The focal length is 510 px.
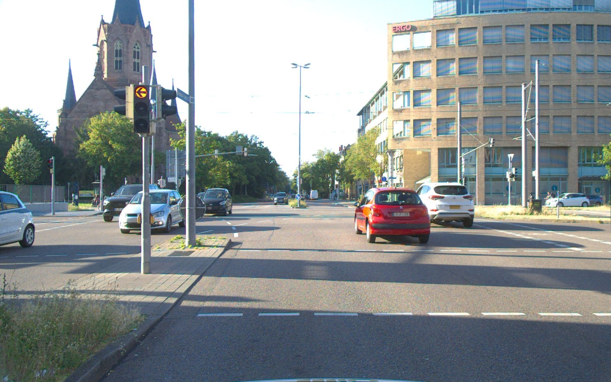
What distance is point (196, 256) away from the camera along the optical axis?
11471 mm

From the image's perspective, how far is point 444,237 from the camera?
50.9ft

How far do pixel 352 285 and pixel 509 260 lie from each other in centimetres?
449

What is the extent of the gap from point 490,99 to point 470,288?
59.6 m

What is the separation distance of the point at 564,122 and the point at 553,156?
13.3 feet

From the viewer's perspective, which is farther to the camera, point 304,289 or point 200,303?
point 304,289

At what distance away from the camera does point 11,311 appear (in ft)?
15.8

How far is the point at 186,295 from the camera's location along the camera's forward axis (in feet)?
24.0

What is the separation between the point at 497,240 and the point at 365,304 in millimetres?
9304

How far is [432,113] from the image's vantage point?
64363mm

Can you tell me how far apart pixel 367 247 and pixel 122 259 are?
5849 millimetres

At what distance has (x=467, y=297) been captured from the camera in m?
7.24

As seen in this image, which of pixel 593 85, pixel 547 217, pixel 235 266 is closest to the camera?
pixel 235 266

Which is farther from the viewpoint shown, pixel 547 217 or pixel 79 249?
pixel 547 217

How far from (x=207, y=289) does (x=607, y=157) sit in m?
39.4

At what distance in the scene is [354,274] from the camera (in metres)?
9.11

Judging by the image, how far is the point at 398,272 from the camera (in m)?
9.24

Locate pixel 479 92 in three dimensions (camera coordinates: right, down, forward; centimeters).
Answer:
(2073, -1111, 6302)

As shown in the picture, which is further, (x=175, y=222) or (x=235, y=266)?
(x=175, y=222)

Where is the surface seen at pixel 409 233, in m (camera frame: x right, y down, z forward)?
(2.52, 1.11, 13.06)

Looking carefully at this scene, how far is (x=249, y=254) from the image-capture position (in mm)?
11783

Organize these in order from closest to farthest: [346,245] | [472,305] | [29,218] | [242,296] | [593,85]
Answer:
[472,305] → [242,296] → [346,245] → [29,218] → [593,85]

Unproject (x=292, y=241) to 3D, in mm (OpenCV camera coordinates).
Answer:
(-514, 1436, 14531)
